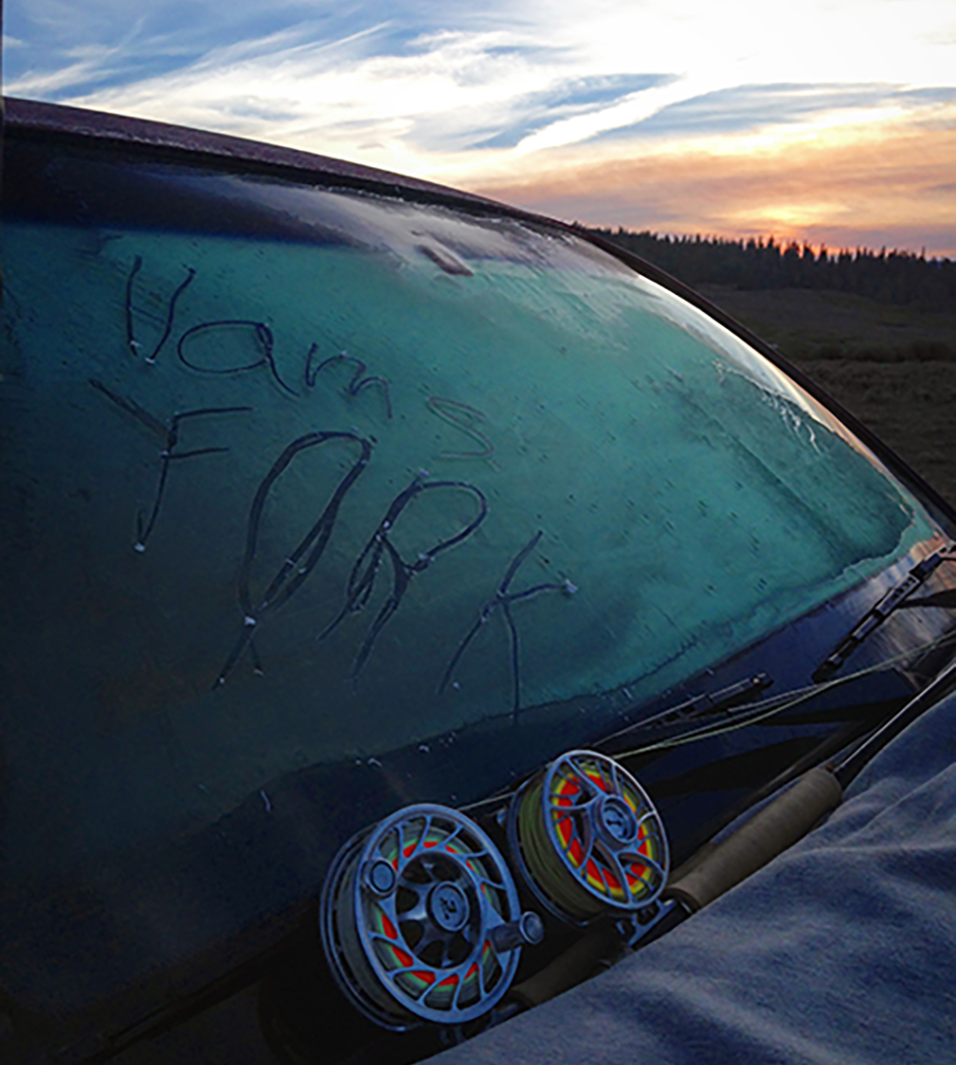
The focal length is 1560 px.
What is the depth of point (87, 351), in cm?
82.8
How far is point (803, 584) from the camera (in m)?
1.022
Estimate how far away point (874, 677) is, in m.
0.977
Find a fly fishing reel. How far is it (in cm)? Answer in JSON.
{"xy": [422, 921], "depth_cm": 71.9}
